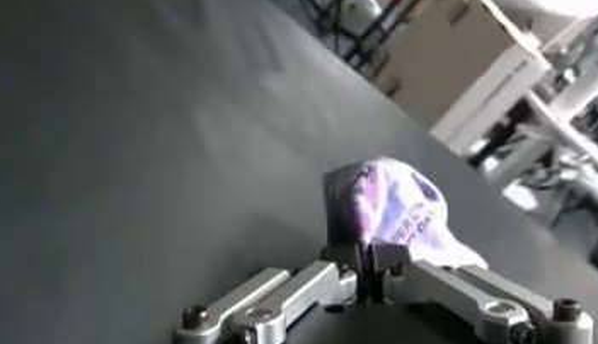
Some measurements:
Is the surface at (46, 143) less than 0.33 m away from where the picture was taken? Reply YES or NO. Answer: YES
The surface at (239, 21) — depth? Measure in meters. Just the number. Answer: 0.43
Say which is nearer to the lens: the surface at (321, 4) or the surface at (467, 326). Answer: surface at (467, 326)
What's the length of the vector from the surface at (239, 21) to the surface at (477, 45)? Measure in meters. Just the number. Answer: 1.02
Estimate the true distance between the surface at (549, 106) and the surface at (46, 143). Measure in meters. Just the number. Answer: 1.37
